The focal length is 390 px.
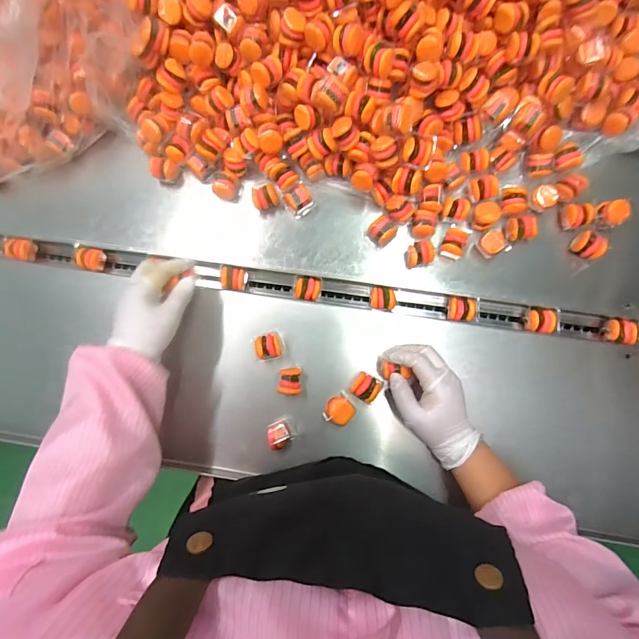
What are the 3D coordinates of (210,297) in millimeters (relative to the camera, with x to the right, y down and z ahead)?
(-145, -29, 513)

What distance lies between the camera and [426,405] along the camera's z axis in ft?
1.390

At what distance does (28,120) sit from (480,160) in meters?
0.574

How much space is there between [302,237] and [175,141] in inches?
8.30

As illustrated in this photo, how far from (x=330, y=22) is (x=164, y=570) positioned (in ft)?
1.764

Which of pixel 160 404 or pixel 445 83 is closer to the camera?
pixel 160 404

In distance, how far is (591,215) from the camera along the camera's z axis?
1.591 ft

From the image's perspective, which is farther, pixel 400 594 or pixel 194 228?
pixel 194 228

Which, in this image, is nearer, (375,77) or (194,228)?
(375,77)

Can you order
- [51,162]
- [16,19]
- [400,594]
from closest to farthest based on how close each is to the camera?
1. [400,594]
2. [16,19]
3. [51,162]

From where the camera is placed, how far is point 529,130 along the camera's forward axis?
0.462 metres

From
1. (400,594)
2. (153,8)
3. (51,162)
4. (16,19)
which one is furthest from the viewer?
(51,162)

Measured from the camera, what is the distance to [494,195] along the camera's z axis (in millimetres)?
500

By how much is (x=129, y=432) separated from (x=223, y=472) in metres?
0.146

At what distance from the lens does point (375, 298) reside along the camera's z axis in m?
0.501

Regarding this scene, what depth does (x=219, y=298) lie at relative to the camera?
1.677 feet

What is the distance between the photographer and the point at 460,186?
512mm

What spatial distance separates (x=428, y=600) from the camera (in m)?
0.220

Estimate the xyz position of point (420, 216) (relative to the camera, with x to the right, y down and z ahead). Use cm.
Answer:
(13.1, -13.3, 50.1)

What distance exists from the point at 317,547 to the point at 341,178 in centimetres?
43.2

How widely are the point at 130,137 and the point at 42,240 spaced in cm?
18.7

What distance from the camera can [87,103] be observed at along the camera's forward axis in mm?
508

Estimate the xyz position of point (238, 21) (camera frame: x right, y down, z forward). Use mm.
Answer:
(-96, -352, 458)
